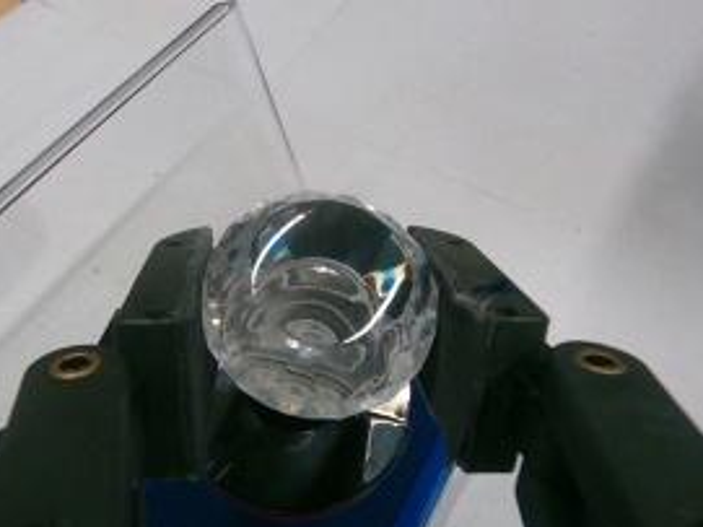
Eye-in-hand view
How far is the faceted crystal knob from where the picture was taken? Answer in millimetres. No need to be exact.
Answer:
81 mm
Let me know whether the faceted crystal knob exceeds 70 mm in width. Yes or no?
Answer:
no
